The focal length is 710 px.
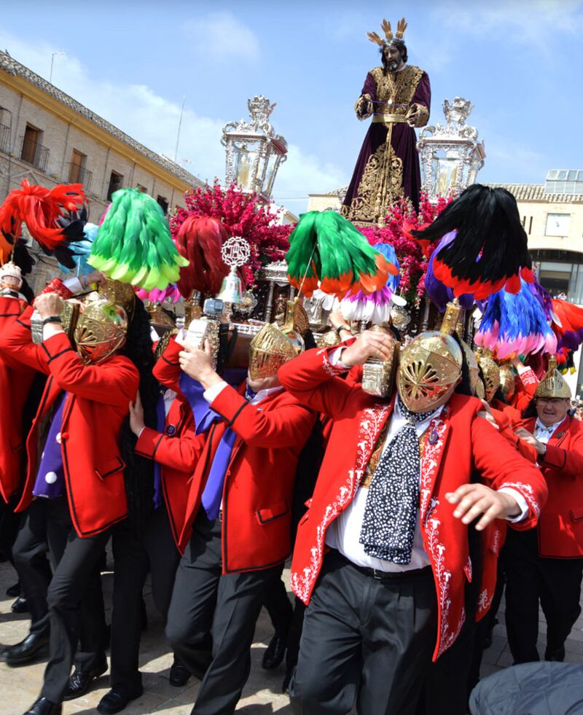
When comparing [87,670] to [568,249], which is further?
[568,249]

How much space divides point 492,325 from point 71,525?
2.68 m

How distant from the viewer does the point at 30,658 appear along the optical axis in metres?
3.86

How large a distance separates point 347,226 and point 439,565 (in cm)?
154

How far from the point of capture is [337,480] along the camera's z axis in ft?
9.24

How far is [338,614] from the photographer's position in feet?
9.10

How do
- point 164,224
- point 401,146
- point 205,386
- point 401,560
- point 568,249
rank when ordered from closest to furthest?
point 401,560 < point 205,386 < point 164,224 < point 401,146 < point 568,249

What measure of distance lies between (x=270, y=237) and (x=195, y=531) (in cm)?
717

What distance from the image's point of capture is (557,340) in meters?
5.53

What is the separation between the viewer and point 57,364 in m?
3.33

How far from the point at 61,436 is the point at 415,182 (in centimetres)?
905

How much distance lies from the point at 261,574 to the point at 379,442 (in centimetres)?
96

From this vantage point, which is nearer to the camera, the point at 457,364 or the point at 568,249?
the point at 457,364

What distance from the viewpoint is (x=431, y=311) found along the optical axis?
8.87 meters

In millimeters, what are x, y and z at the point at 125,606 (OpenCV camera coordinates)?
(-840, 1263, 3619)

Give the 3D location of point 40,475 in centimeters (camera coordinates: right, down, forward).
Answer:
(-126, 59, 360)

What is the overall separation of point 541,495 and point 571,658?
10.3 feet

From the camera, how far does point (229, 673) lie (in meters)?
3.18

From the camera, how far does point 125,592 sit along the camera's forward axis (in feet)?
11.9

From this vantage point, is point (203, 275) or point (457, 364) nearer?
point (457, 364)

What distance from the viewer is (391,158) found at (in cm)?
1116

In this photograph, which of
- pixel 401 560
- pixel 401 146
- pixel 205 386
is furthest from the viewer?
pixel 401 146

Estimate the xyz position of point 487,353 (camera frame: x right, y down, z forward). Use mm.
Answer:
(1262, -24, 4605)
